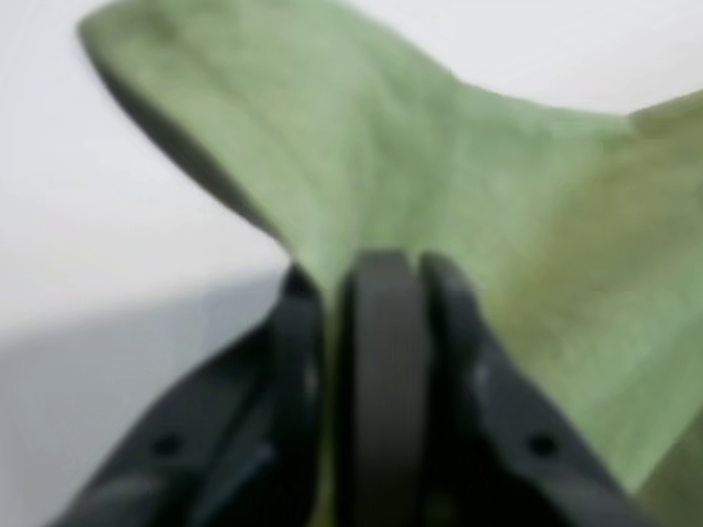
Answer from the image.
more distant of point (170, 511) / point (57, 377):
point (57, 377)
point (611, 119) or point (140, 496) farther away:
point (611, 119)
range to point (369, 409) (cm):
9.4
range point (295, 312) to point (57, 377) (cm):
17.2
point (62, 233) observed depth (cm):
26.8
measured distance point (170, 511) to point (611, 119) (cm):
17.8
